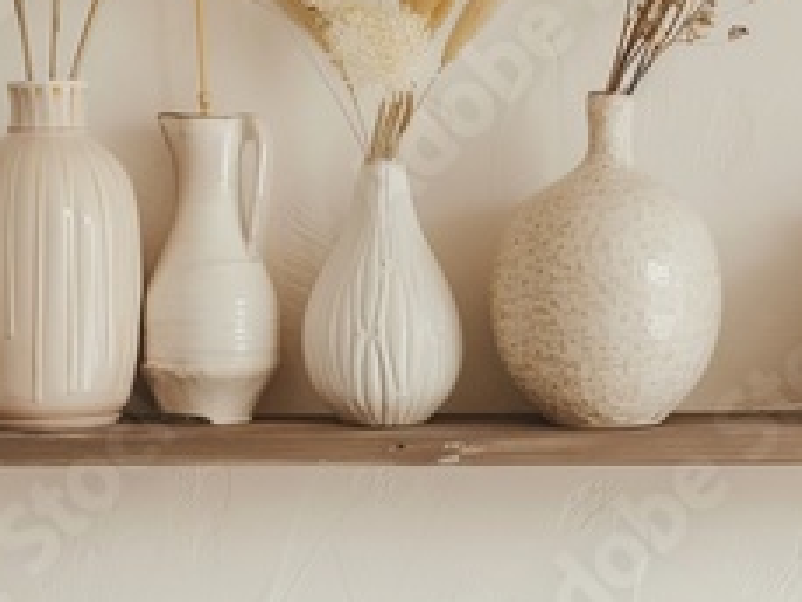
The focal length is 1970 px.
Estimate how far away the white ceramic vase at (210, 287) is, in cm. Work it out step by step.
Edges: (210, 113), (210, 423)
True size ≈ 23.3 cm
Size in the image = 423 - 113 = 310 px
Depth = focal length × true size / size in the image = 1970 × 23.3 / 310 = 148.1 cm
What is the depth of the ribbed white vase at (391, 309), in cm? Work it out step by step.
Edges: (383, 158), (381, 426)
True size ≈ 19.8 cm
Size in the image = √((383 - 381)² + (426 - 158)²) = 268 px
Depth = focal length × true size / size in the image = 1970 × 19.8 / 268 = 145.5 cm
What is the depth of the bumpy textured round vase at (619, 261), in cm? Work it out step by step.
Edges: (605, 92), (605, 428)
True size ≈ 24.7 cm
Size in the image = 428 - 92 = 336 px
Depth = focal length × true size / size in the image = 1970 × 24.7 / 336 = 144.8 cm
